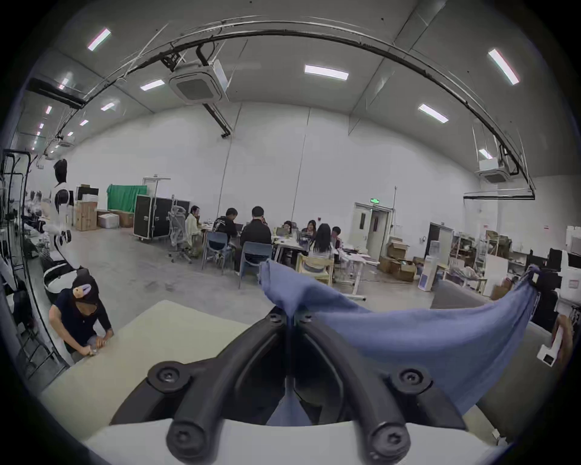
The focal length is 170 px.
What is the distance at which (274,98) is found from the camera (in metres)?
4.977

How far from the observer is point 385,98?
369.4 centimetres

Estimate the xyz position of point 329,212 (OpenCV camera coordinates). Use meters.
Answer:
(1.308, -0.682, 5.635)

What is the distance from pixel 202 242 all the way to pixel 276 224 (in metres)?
2.599

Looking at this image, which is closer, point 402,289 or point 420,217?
point 402,289

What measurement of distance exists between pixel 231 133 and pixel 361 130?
4.740 meters

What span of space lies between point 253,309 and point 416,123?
7368mm

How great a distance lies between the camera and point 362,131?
17.505ft

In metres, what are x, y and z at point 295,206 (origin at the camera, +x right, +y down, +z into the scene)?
(0.172, -0.871, 5.618)

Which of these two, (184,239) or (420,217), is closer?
(184,239)

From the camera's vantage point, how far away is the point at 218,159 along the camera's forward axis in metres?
5.463

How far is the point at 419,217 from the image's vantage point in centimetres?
564.1

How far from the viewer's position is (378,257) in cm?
600.7

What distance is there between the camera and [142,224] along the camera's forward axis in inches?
140.82

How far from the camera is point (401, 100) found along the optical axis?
350.8 centimetres

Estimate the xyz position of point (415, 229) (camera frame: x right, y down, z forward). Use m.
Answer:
(4.993, -0.136, 5.691)

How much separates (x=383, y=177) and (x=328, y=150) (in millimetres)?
2243

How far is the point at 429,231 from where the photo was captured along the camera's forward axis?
5790 mm

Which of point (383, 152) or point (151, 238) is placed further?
point (383, 152)

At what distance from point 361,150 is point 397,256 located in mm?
3998

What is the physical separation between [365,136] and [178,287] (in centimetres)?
705.1
